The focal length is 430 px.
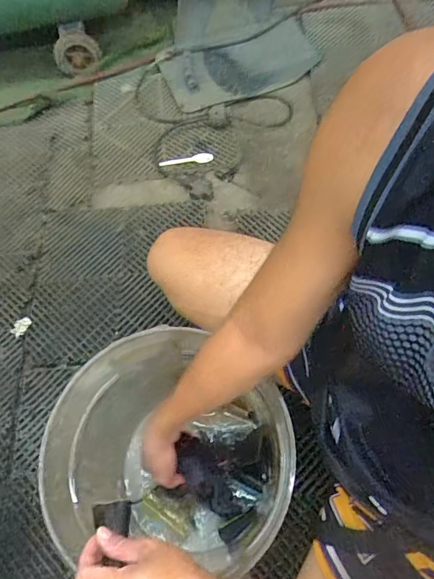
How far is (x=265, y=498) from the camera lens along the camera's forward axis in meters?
0.705

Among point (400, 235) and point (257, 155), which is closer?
point (400, 235)

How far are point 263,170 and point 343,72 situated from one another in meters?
0.388

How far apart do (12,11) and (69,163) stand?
23.39 inches

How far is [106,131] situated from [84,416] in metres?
0.835

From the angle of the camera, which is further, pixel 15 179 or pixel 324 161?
pixel 15 179

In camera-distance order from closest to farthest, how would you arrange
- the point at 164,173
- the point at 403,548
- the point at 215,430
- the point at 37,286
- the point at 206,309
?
the point at 403,548 < the point at 206,309 < the point at 215,430 < the point at 37,286 < the point at 164,173

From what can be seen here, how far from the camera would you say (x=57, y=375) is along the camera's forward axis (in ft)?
2.946

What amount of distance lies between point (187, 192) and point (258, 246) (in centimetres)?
48.4

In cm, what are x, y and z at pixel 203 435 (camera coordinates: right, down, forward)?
(-2.5, 26.5, 78.8)

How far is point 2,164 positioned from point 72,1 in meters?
0.538

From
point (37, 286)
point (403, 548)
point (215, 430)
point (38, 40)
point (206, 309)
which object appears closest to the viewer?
point (403, 548)

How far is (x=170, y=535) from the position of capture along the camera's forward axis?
719mm

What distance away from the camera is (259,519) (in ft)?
2.244

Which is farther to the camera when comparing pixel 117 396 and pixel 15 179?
pixel 15 179

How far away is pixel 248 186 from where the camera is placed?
41.86 inches

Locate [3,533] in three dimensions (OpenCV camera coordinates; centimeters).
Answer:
(-38.1, 43.5, 77.3)

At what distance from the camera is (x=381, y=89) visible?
0.264 m

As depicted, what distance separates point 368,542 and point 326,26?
4.083ft

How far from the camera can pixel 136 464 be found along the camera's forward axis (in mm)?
713

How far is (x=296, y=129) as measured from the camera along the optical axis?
1082 mm

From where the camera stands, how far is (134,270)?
985mm

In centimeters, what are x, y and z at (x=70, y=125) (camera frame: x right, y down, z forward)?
(-40.8, -45.5, 120.7)
